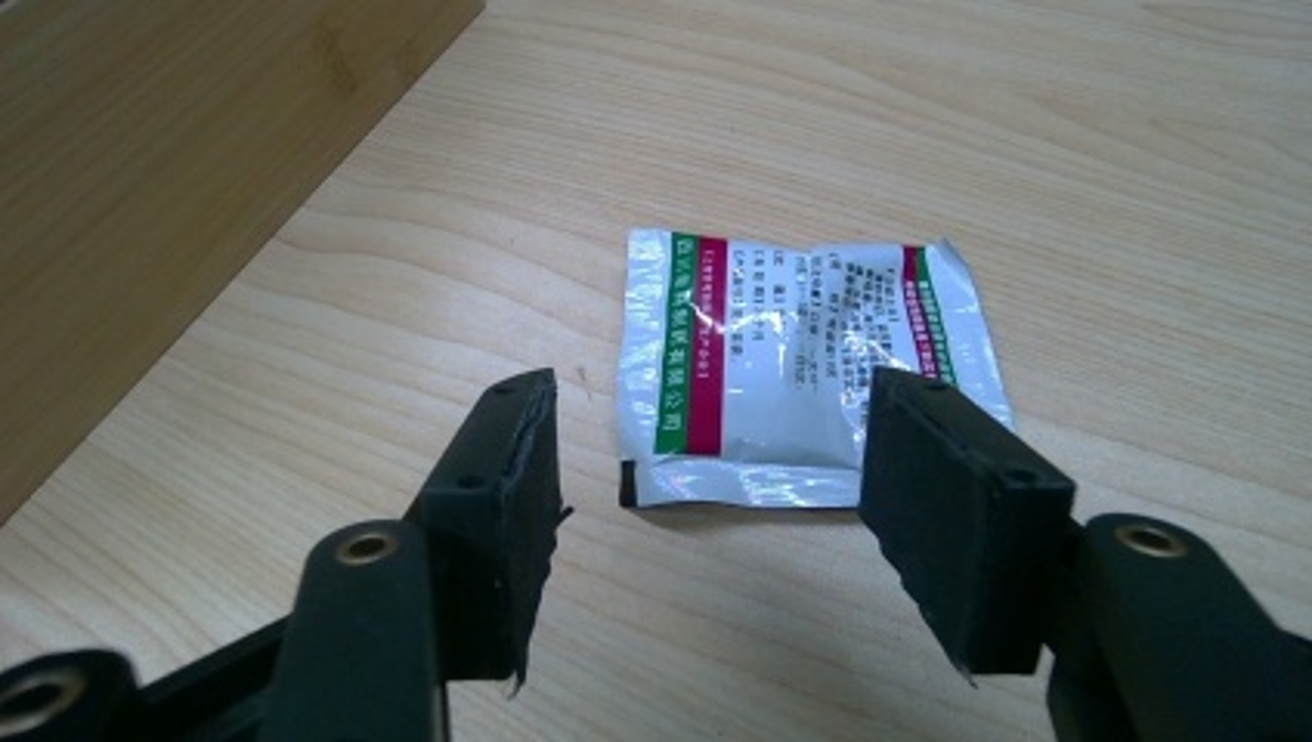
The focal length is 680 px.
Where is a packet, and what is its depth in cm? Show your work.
Pixel: (762, 323)
Opposite edges: (620, 367), (994, 367)
Size in pixels = 994 − 620 = 374 px
True size ≈ 8.1 cm
Depth = focal length × true size / size in pixels = 680 × 8.1 / 374 = 14.7 cm
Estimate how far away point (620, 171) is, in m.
0.19
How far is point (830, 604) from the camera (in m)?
0.13
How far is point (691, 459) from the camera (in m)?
0.14
